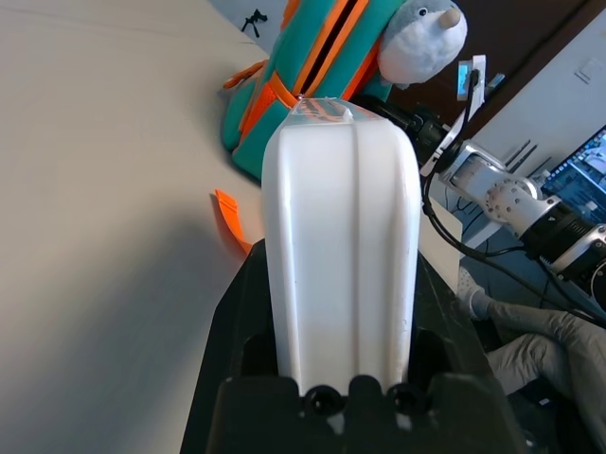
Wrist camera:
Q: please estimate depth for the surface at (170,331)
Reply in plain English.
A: The distance between the lens and the surface at (170,331) is 24.2 centimetres.
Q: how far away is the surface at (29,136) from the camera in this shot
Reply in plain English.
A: In this image, the depth of the surface at (29,136) is roughly 27.4 centimetres.
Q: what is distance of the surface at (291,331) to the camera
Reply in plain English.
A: The surface at (291,331) appears at a camera distance of 7.3 centimetres.
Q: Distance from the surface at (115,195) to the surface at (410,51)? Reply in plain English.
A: The surface at (115,195) lies at a distance from the surface at (410,51) of about 27.7 centimetres.
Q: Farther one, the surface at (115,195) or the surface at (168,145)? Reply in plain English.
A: Between the surface at (168,145) and the surface at (115,195), the one that lies farther from the camera is the surface at (168,145).
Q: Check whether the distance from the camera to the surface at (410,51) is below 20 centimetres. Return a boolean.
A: false
